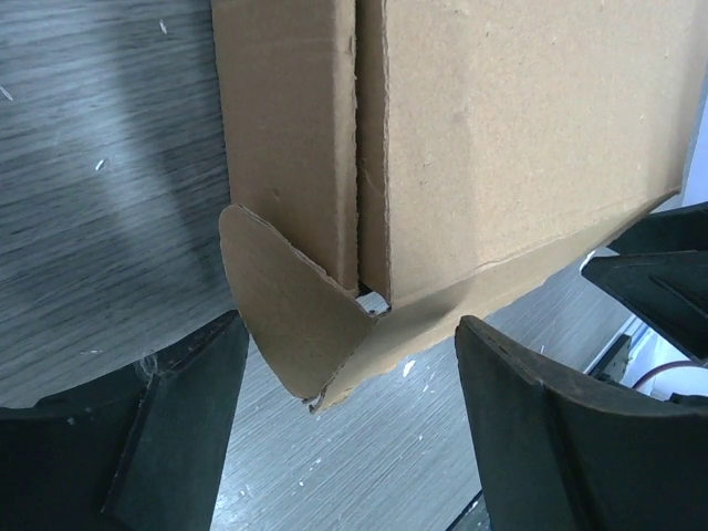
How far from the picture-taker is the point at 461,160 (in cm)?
11.3

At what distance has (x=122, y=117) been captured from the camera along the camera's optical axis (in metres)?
0.12

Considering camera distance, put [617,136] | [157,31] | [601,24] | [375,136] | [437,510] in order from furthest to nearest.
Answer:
[437,510] → [617,136] → [601,24] → [157,31] → [375,136]

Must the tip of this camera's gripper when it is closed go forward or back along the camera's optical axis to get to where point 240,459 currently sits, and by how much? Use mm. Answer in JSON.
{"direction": "forward", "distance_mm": 34}

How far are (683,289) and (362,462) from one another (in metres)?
0.20

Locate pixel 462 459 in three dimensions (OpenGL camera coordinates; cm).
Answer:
(8.4, -14.8, -33.3)

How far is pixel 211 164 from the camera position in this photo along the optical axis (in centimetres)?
14.0

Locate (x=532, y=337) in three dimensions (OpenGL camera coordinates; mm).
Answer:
(146, -58, -354)

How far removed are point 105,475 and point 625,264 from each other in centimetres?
27.2

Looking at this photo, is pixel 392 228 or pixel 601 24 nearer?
pixel 392 228

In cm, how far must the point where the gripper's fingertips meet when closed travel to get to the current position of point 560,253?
10.2

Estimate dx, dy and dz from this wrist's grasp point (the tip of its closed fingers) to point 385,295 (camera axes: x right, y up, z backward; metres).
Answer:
(0.010, 0.010, 0.046)

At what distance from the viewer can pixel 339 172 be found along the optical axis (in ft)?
0.30

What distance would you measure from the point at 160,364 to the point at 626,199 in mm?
215

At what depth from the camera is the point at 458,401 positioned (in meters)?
0.30

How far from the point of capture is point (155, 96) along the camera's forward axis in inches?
4.87

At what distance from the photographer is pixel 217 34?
0.403ft

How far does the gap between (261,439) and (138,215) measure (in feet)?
0.36

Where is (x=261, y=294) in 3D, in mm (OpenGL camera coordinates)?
(-27, -8, -125)

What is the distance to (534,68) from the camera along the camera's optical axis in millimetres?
127

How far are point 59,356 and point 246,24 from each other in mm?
107

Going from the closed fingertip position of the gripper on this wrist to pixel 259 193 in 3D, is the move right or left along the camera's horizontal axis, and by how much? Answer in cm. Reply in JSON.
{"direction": "left", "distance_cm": 2.4}

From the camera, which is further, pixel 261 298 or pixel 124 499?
pixel 261 298

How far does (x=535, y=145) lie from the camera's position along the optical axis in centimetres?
13.9

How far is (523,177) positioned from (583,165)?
45 millimetres

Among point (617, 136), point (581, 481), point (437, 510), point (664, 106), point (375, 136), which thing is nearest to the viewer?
point (581, 481)

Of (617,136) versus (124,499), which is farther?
(617,136)
